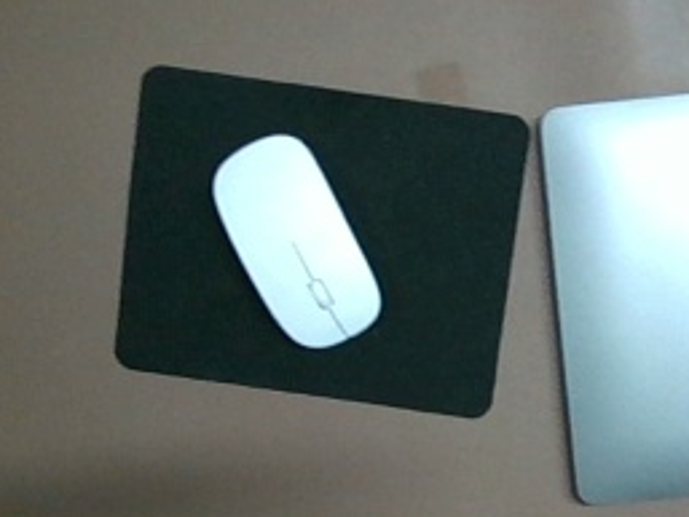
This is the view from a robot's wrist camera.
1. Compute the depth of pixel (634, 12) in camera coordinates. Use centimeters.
53.8cm
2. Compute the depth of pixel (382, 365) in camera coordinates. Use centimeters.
55.9cm
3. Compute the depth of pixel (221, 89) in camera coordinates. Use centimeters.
57.3cm
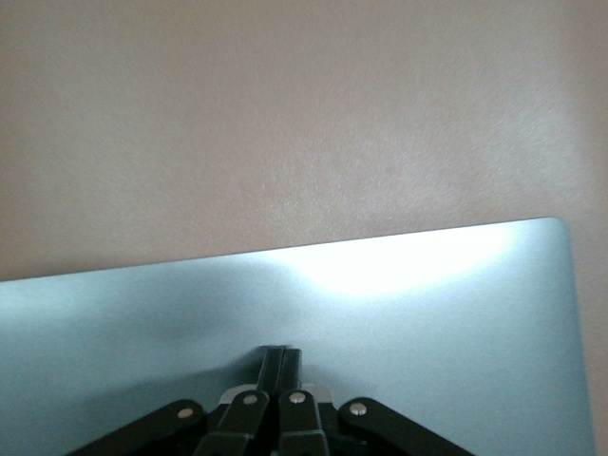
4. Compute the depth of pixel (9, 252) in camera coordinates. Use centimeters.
16.1cm
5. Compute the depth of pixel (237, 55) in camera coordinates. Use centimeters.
17.9cm
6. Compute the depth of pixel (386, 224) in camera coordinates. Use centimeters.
18.6cm
